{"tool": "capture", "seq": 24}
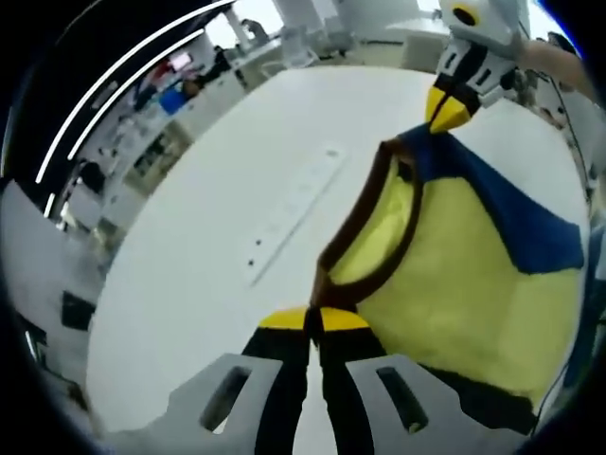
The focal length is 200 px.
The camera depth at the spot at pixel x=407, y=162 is 16.6 cm.
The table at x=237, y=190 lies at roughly 38.2 cm from the camera.
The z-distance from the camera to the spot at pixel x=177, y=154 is 255.6 cm.
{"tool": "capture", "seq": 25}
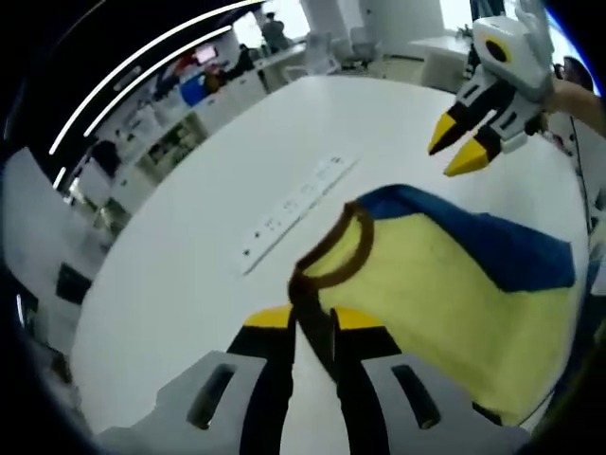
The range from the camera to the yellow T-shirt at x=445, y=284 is 19.4 cm.
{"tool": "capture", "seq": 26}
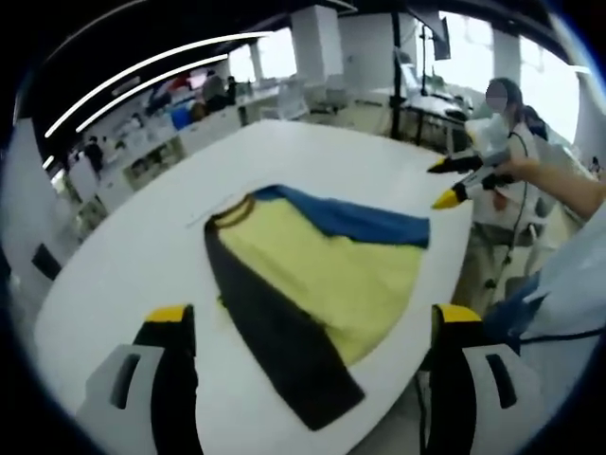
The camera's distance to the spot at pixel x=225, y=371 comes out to 21.8 cm.
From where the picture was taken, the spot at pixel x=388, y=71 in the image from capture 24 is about 47.9 cm away.
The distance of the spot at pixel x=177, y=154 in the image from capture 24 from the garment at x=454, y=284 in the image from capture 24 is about 349.2 cm.
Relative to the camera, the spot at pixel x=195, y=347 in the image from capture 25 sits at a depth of 23.3 cm.
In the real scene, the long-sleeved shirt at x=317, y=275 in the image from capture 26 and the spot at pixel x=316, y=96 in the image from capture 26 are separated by 363.6 cm, point to point.
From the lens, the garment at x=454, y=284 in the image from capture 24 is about 17.6 cm away.
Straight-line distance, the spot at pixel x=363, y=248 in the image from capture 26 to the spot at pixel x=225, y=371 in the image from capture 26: 31.4 cm.
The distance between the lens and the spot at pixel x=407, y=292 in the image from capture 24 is 18.8 cm.
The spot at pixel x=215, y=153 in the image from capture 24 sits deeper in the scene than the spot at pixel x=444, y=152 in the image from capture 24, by 31.8 cm.
